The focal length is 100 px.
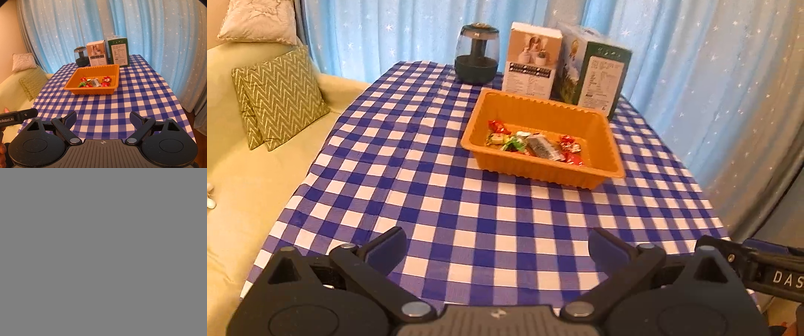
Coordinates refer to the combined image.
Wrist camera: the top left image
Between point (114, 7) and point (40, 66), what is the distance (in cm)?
145.8

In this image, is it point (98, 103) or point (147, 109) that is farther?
point (98, 103)

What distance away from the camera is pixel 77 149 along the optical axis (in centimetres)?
4.8

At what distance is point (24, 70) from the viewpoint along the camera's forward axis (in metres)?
1.094

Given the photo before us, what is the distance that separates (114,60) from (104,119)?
41.6 centimetres

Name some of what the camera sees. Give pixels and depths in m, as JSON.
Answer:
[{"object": "orange tray", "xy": [93, 91], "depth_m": 0.458}, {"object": "jar", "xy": [81, 56], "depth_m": 0.783}]

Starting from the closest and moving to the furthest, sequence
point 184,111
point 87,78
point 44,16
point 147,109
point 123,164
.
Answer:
point 123,164, point 147,109, point 87,78, point 44,16, point 184,111

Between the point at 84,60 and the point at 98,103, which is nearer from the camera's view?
the point at 98,103

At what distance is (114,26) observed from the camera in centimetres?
73.0

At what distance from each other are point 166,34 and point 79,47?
0.783 meters

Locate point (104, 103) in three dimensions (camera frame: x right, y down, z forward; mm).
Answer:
(4, 62, 424)

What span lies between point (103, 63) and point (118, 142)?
0.718 metres

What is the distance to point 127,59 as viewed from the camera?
0.619m

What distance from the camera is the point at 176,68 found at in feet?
2.490

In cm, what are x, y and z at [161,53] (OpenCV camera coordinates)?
(56.3, -35.2, 77.1)

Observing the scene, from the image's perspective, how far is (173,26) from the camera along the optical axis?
0.537 metres

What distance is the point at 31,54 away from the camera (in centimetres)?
121.5

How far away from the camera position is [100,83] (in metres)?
0.547
